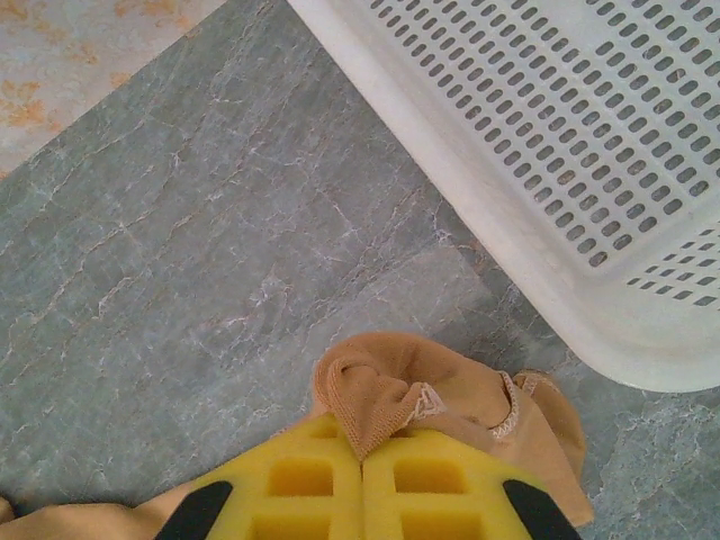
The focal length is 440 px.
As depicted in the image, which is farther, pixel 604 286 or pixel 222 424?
pixel 222 424

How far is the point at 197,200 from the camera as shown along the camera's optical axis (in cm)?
32.4

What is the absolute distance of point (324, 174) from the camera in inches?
11.77

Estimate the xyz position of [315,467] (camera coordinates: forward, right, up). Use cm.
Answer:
(7.2, -0.8, -3.3)

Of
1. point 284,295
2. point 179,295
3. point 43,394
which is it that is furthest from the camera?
point 43,394

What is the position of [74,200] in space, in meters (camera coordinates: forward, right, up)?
(0.355, -0.236, 0.053)

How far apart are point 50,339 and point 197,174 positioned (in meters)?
0.180

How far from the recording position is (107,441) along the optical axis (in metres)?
0.324

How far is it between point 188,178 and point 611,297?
290 millimetres

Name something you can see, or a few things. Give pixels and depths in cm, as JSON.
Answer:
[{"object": "basket", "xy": [563, 169], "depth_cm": 25.4}]

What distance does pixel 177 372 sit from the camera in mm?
314

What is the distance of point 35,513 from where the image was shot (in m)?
0.325

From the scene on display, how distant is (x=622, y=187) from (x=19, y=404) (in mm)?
461

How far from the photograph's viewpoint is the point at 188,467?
0.305 metres

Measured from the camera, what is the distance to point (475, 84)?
271mm

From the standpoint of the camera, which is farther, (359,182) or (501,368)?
(359,182)

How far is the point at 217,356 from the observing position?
30.7 cm

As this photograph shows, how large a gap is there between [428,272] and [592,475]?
0.145 m
